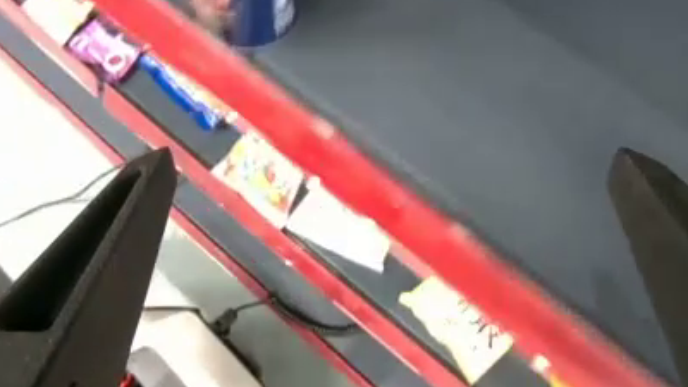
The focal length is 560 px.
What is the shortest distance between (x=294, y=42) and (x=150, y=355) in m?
0.802

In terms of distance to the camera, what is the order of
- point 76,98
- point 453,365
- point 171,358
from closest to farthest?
point 453,365
point 171,358
point 76,98

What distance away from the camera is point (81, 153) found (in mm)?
1323

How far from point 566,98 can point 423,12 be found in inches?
4.12

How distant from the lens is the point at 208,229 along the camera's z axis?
117.6 cm

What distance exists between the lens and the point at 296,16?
36.0 centimetres

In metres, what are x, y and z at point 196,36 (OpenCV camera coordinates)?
(-0.094, -0.100, 0.359)

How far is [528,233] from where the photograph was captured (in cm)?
30.1

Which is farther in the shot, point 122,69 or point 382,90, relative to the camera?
point 122,69

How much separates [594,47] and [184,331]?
840mm

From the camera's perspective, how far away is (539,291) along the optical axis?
289 mm

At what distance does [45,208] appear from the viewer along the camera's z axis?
4.264 ft

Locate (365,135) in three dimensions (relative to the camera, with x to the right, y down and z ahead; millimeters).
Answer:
(13, -33, 323)

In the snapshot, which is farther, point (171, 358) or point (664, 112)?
point (171, 358)

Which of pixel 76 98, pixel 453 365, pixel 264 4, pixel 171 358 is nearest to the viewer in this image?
pixel 264 4

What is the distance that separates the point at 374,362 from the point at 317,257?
16.55 inches

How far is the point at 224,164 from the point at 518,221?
0.534 metres

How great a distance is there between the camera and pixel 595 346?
281 mm

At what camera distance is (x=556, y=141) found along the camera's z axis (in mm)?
325

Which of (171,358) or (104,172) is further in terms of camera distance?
(104,172)

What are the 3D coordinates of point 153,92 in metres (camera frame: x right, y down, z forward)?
(-0.275, -0.147, 0.813)

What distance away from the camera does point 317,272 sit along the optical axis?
0.741 metres

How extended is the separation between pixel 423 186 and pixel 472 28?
118 mm
